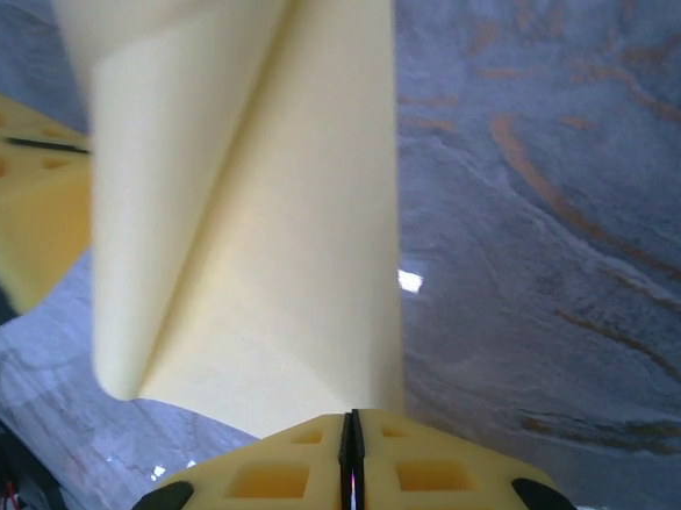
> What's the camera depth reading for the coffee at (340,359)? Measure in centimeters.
I don't see the coffee anywhere in the frame.
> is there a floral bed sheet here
no
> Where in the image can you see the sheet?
(265,214)
